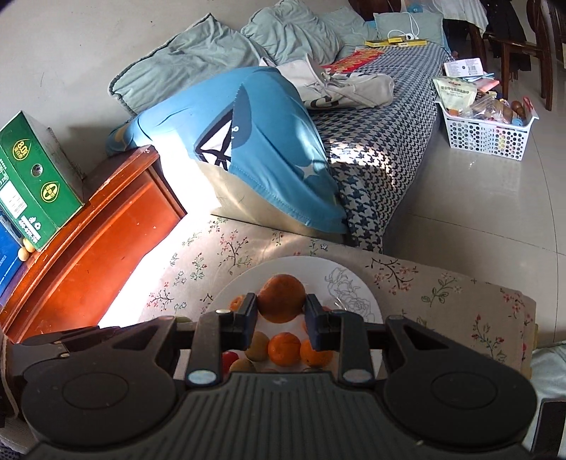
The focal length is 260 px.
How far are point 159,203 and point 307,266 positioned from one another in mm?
331

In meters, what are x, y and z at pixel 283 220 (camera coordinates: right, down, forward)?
(0.006, -0.023, 0.345)

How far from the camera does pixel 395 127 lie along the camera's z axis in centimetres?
50.1

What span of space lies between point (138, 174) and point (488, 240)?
864 mm

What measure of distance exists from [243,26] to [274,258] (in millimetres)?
982

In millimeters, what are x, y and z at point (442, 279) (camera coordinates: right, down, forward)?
(168, 43, 231)

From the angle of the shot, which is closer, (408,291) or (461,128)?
(408,291)

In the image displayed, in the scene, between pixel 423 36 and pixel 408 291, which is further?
pixel 423 36

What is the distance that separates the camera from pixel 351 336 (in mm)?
77

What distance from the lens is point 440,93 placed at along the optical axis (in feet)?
2.43

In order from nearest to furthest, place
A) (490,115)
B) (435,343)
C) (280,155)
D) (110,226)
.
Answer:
1. (435,343)
2. (280,155)
3. (110,226)
4. (490,115)

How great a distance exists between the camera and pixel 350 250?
0.30m

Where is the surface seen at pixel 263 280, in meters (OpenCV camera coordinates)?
(-0.018, 0.050, 0.308)

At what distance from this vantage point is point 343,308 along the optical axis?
0.25 m

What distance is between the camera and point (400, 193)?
572 mm

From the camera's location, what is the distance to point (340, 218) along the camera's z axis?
34.4 centimetres

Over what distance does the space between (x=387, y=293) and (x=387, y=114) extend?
1.419ft

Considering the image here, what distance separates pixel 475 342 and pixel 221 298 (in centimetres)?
28.3

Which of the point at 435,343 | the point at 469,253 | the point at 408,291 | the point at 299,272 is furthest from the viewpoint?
the point at 469,253

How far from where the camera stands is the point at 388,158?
0.47 metres

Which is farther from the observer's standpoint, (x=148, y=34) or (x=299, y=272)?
(x=148, y=34)

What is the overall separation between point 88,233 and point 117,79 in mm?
440

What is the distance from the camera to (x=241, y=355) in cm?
25.7
